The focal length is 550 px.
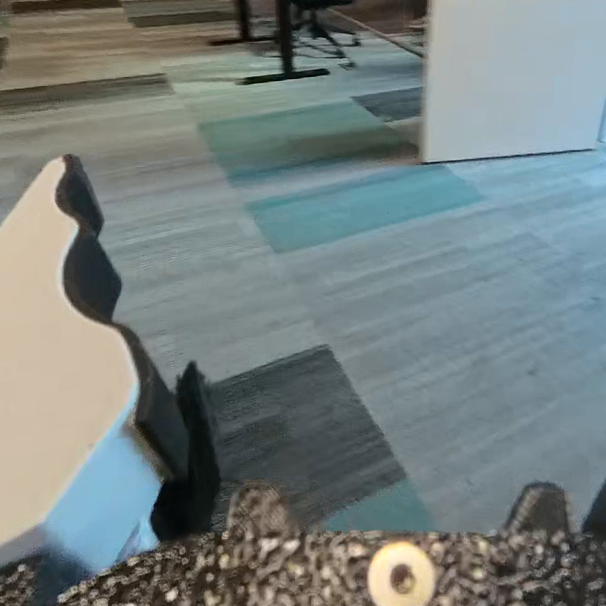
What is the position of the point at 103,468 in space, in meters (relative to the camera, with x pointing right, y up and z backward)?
(-0.021, -0.017, -0.072)

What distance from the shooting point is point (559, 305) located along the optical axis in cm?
165.6

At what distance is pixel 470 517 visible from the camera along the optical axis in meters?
1.208

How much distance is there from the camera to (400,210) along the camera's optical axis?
2152 mm

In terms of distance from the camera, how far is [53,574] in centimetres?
6.9

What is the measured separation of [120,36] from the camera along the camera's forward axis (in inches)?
173.01

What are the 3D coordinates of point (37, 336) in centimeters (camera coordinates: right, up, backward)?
(-3.6, -0.3, -8.8)

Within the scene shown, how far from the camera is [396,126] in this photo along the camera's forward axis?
279.5 cm

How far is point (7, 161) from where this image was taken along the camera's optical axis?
265.0cm

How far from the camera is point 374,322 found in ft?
5.485

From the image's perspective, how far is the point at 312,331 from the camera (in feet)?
5.459
